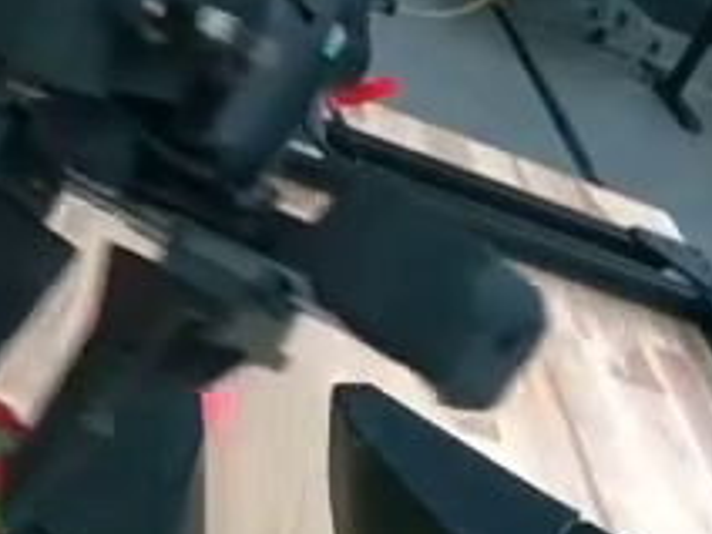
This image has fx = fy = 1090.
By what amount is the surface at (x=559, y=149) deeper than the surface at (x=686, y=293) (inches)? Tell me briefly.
by 111.4 inches

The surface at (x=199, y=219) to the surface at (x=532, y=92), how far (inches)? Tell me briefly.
approx 152.0 inches

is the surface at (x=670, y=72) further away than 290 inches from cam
No

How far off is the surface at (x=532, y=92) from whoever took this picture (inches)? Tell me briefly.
156.7 inches.

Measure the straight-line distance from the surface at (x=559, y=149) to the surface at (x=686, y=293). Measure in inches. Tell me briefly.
Roughly 113.6 inches.

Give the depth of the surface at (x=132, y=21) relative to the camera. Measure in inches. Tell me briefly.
That's 7.7 inches.

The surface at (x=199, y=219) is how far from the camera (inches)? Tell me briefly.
Roughly 8.7 inches.

